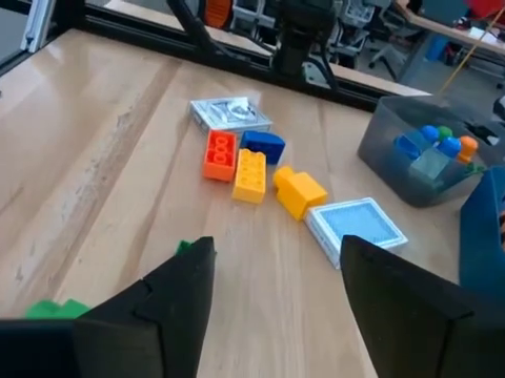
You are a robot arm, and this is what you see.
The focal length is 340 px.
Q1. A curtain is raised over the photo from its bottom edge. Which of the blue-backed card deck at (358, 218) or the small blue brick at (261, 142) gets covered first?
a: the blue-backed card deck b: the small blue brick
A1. a

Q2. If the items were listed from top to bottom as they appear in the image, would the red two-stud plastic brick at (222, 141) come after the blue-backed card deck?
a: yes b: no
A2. b

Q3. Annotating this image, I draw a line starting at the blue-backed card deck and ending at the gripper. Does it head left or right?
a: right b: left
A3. b

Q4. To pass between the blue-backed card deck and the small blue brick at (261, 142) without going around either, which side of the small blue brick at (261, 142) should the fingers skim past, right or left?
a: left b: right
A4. b

